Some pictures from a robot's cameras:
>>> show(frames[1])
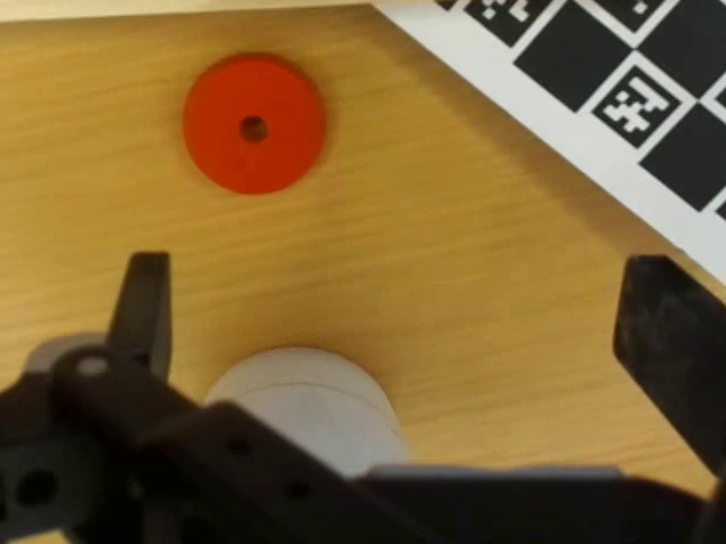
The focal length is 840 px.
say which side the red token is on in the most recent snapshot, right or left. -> left
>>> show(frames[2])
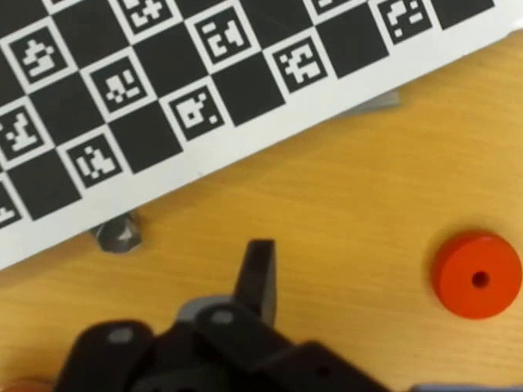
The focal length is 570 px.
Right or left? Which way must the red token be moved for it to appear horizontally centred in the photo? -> left
